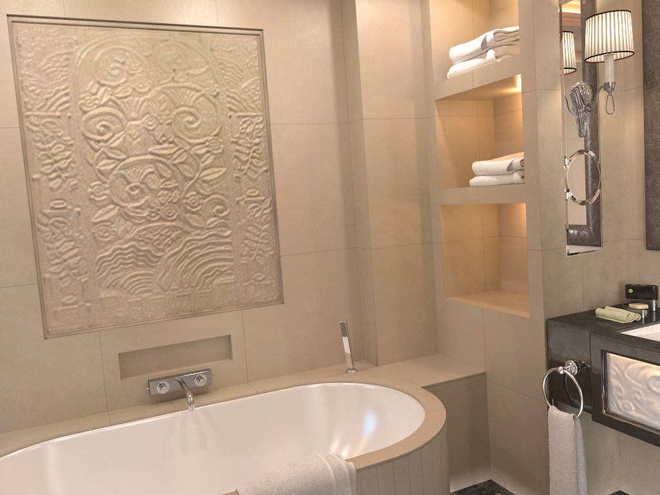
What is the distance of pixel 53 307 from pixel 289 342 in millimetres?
1088

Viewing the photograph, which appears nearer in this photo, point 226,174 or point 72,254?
point 72,254

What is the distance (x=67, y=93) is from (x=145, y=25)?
1.49 feet

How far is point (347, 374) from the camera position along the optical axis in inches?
110

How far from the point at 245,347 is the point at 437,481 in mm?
1121

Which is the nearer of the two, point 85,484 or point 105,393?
point 85,484

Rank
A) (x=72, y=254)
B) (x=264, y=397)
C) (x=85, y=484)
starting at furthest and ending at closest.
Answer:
1. (x=264, y=397)
2. (x=72, y=254)
3. (x=85, y=484)

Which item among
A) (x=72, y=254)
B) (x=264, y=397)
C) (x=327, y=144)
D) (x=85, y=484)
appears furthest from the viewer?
(x=327, y=144)

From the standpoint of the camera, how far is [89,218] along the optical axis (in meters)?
2.47

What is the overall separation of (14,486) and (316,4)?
2467mm

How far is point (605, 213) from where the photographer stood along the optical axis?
2.45 m

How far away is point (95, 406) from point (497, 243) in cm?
214

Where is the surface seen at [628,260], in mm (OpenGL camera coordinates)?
(1315, -55, -2521)

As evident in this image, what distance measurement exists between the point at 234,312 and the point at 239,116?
3.07 feet

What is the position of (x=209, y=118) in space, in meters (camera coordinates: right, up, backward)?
(-0.56, 0.60, -2.66)

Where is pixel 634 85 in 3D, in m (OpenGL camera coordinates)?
(1.28, 0.68, -2.41)

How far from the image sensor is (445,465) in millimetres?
2153

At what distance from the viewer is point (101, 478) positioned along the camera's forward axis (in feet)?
7.57

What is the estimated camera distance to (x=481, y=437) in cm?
272

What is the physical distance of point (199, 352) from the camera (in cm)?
271

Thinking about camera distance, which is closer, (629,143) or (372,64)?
(629,143)

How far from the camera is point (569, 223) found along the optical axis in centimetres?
236

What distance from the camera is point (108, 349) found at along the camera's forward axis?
2.50 m
